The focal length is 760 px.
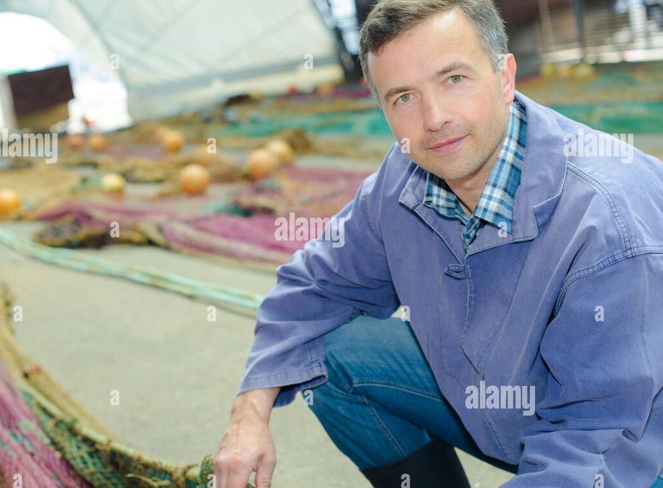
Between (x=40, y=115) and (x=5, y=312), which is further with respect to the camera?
(x=40, y=115)

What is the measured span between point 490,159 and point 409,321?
454mm

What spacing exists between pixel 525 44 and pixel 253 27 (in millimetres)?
4906

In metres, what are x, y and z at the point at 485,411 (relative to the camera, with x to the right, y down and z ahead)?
(0.31, 0.33, 1.52)

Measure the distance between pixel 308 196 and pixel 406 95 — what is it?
3557 mm

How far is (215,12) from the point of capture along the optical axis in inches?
535

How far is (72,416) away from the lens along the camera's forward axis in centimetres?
238

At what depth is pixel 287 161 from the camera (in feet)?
21.8

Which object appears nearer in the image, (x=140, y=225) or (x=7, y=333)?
(x=7, y=333)

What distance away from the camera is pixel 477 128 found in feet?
4.84

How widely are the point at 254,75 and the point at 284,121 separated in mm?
4903

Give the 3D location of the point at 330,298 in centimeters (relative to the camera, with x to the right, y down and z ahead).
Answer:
(0, 14, 190)

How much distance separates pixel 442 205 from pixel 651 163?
0.40m

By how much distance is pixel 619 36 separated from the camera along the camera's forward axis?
10.3 metres

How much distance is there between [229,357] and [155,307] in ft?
2.79

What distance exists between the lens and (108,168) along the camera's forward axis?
796 cm

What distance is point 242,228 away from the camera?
466 cm

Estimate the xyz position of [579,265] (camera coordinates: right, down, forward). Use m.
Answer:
(0.41, 0.04, 1.26)

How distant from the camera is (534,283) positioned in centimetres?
137

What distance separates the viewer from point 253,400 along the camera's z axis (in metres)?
1.73

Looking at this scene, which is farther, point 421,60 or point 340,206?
point 340,206

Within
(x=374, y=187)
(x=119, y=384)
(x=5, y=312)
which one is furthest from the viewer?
(x=5, y=312)

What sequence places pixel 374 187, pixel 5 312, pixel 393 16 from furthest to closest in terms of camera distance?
pixel 5 312 → pixel 374 187 → pixel 393 16
